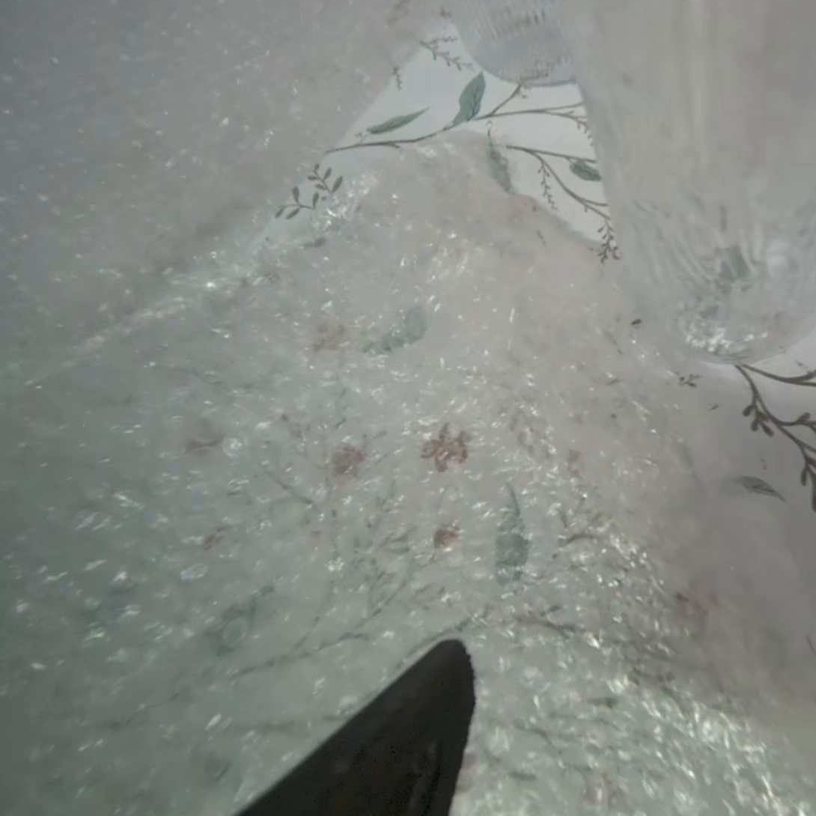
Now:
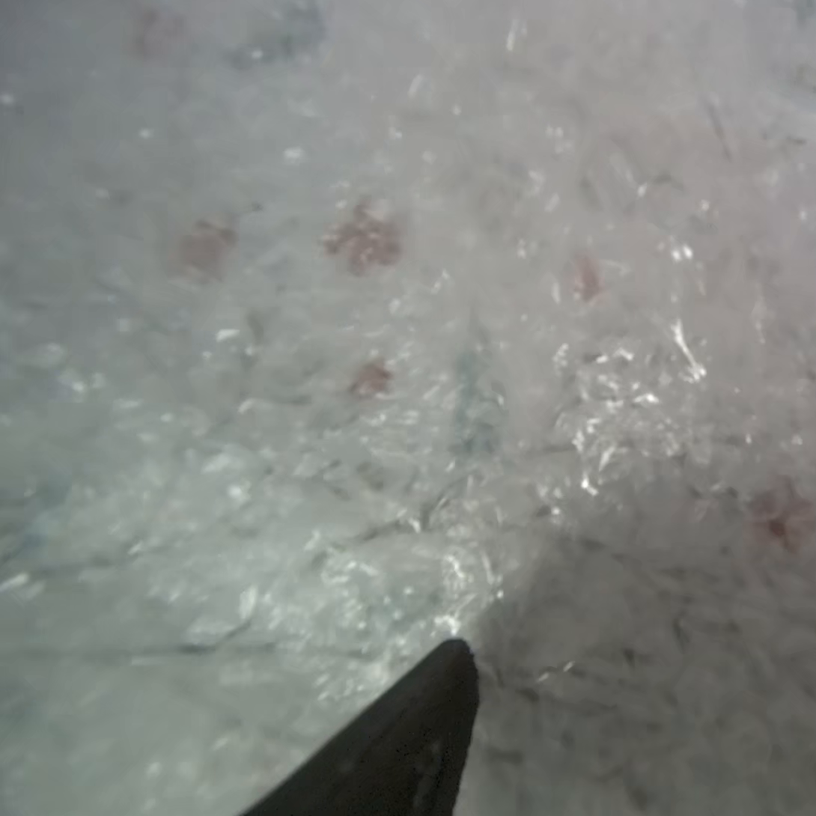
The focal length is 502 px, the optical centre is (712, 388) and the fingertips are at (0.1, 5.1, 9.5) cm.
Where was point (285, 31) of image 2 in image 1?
[397, 334]
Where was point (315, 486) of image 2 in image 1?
[413, 603]
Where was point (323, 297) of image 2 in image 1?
[419, 485]
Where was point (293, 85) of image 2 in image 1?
[402, 364]
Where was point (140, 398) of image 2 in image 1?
[307, 554]
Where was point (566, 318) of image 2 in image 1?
[565, 489]
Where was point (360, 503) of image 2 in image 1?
[441, 612]
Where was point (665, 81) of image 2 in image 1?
[618, 348]
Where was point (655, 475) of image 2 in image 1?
[618, 581]
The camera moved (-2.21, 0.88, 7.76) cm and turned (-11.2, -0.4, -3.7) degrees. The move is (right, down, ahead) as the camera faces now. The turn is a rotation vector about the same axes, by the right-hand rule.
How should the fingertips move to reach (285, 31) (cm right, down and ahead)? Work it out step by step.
Same point in image 1: (397, 334)
Lens distortion: small, but non-square pixels can throw off triangulation
Depth by eye ≈ 11.5 cm
Right of the camera ≈ -9.8 cm
Down from the camera ≈ -7.6 cm
From the fingertips = (right, down, depth) - fingertips = (-9.8, -7.6, 11.5) - (0.1, 5.1, 9.5) = (-9.9, -12.7, 2.0) cm
Would the fingertips close on that exact spot? no
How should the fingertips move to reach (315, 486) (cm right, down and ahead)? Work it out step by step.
Same point in image 1: (413, 603)
Lens distortion: small
Corrected for the turn = (413, 603) rotated by (11.2, 0.4, 3.7) degrees = (425, 476)
Disparity in x = 425 - 315 = 110 px
Pixels from centre = 425 - 712 = -287 px
Depth = (focal length × move right - pixels from centre × move ahead) / disparity = (502 × (-2.21) - (-287) × 7.76) / 110 = (-1109.42 - (-2227.12)) / 110 = 1117.7 / 110 = 10.2 cm
Right of the camera = (x - centre x) × depth / focal length = (315 - 712) × 10.2 / 502 = -8.1 cm
Down from the camera = (y - centre y) × depth / focal length = (486 - 388) × 10.2 / 502 = 2.0 cm
From the fingertips = (right, down, depth) - fingertips = (-8.1, 2.0, 10.2) - (0.1, 5.1, 9.5) = (-8.2, -3.1, 0.7) cm
Would the fingertips close on that exact spot? no
